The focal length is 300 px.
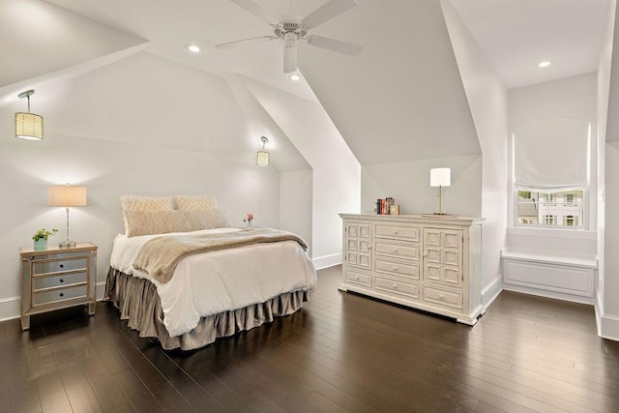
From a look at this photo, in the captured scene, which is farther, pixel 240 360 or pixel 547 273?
pixel 547 273

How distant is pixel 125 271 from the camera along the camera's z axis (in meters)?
3.10

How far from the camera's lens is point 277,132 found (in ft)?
16.0

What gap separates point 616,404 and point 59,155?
5.40 m

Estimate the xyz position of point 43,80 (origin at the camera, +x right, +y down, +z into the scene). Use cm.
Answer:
(-234, -110, 260)

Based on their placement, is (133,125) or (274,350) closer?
(274,350)

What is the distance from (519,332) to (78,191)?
15.7ft

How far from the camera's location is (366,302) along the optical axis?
3.73m

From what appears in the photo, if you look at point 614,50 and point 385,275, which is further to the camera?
point 385,275

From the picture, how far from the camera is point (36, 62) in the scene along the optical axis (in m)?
2.33

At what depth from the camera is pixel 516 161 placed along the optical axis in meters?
4.37

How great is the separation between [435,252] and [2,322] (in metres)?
4.58

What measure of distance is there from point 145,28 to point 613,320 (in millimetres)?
5030

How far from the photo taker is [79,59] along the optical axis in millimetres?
2504

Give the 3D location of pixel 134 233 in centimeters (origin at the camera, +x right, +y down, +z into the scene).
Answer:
(-204, 32, 345)

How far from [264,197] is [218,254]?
3.06m

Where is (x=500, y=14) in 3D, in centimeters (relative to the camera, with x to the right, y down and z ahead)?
(172, -173, 266)

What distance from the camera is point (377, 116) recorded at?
3623 mm

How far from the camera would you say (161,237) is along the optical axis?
3084mm

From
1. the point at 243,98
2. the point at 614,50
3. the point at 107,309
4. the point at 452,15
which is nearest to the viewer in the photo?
the point at 614,50

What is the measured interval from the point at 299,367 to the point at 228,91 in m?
3.61

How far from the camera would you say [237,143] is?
503 cm

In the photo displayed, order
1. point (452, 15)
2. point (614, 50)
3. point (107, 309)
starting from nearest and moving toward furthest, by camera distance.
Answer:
point (614, 50), point (452, 15), point (107, 309)
